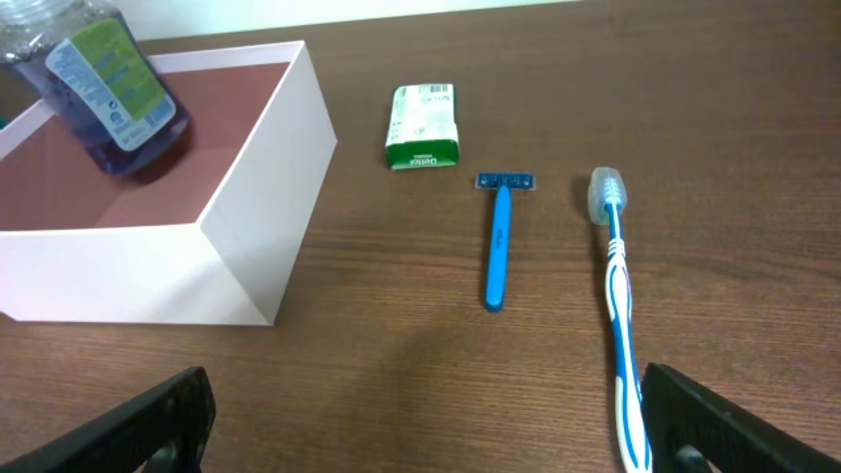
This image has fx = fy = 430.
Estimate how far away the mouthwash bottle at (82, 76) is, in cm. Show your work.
Real size: about 7.4 cm
Edges: (53, 105), (129, 31)
Apparent size = sqrt((129 - 53)^2 + (105 - 31)^2) = 106 px
Depth = focal length * real size / apparent size = 430 * 7.4 / 106 = 30.0 cm
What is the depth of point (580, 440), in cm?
19.9
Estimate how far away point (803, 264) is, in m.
0.244
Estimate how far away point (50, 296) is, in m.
0.261
